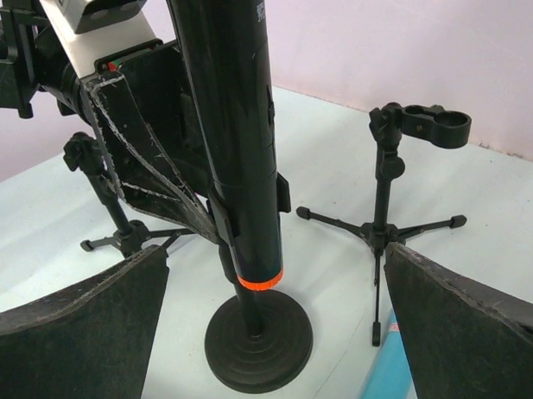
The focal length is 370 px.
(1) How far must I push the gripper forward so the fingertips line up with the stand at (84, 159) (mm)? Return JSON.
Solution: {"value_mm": 176}
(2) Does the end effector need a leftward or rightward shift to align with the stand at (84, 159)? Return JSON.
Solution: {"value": "left"}
